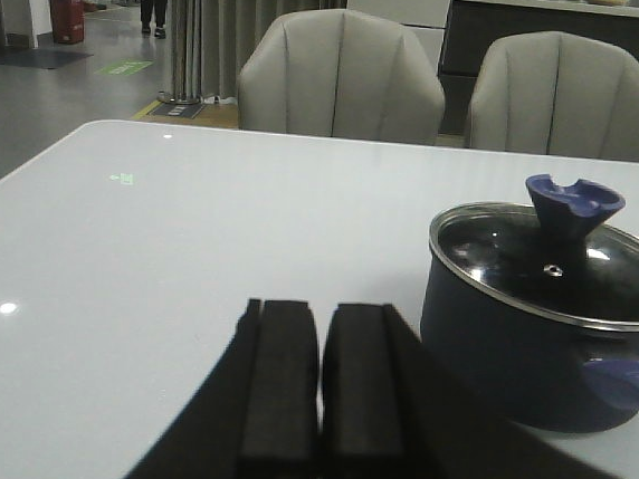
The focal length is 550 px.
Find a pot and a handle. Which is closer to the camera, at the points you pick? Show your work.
Pot: at (553, 310), depth: about 31.1 cm
Handle: at (630, 385), depth: about 26.1 cm
Depths: 26.1 < 31.1
Answer: handle
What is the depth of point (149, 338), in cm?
39.8
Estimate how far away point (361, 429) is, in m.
0.079
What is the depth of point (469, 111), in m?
1.250
